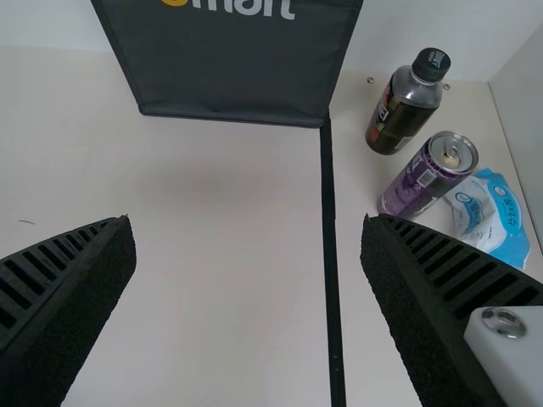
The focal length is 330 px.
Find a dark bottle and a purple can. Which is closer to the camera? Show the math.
Dark bottle: pixel (405, 106), depth ≈ 43.0 cm
Purple can: pixel (425, 176), depth ≈ 36.7 cm
Depths: 36.7 < 43.0
Answer: purple can
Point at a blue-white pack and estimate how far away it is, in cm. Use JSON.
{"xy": [491, 215], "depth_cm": 42.2}
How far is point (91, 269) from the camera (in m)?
0.086
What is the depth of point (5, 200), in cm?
45.1
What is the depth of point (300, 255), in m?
0.448
